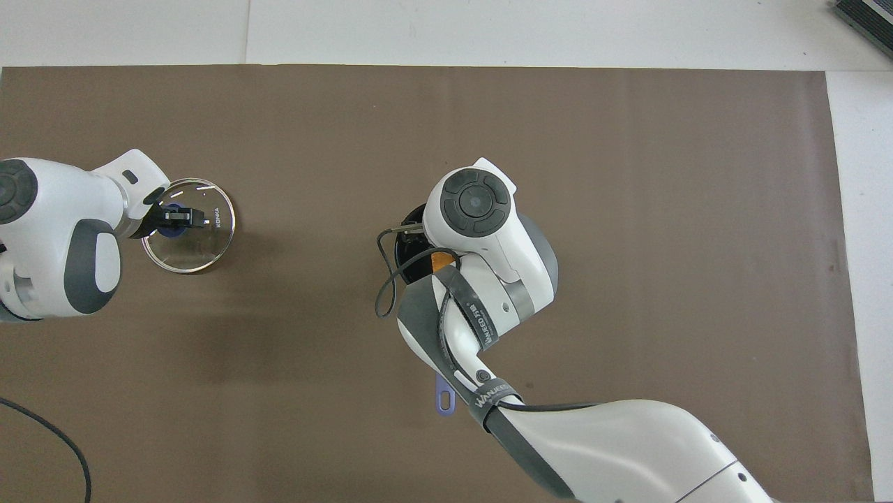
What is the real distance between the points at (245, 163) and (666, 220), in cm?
79.4
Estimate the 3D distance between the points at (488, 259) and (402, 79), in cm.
56.7
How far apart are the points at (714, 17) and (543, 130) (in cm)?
42.5
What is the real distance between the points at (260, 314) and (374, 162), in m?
0.35
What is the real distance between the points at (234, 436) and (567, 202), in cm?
72.2
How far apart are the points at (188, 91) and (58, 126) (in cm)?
25.2
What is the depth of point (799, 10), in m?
0.97
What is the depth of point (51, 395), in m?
0.82
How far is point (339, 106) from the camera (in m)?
0.92
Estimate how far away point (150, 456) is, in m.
0.82
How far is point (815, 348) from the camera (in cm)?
86.0
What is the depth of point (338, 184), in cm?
89.3
